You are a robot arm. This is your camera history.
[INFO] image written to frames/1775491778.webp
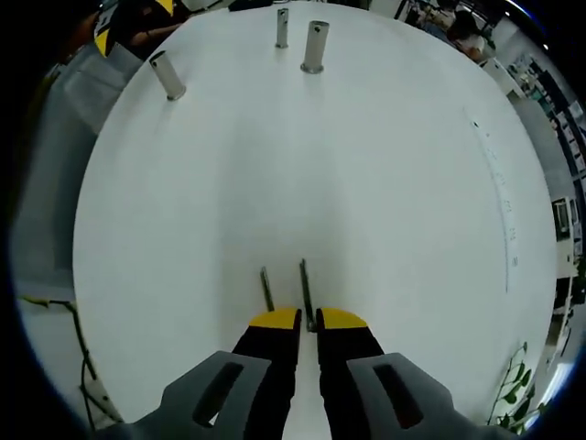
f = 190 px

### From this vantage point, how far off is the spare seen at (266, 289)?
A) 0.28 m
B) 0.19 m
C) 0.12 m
C) 0.12 m

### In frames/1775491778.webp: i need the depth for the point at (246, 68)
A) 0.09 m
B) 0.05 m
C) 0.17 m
C) 0.17 m

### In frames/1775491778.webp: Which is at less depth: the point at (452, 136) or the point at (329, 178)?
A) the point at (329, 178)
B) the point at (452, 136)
A) the point at (329, 178)

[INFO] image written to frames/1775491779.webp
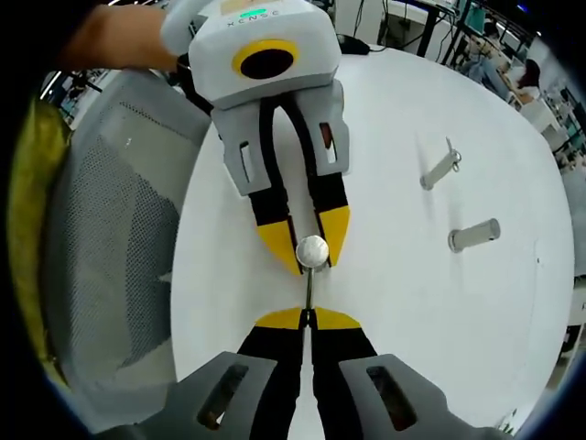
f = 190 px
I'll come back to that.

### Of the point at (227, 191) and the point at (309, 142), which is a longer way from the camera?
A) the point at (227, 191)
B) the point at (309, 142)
A) the point at (227, 191)

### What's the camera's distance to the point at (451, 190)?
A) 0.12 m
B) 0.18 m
B) 0.18 m

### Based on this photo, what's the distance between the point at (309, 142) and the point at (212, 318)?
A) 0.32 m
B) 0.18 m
B) 0.18 m

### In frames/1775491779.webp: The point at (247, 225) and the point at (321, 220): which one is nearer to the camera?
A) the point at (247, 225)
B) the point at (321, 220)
B) the point at (321, 220)

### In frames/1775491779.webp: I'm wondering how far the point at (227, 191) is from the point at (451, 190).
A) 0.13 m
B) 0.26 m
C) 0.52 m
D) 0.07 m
B) 0.26 m

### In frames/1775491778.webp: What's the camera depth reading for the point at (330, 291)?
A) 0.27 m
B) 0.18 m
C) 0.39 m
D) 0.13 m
D) 0.13 m

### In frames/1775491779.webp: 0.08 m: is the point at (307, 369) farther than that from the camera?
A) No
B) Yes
B) Yes

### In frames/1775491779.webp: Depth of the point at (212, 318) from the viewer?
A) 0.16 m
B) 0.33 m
A) 0.16 m

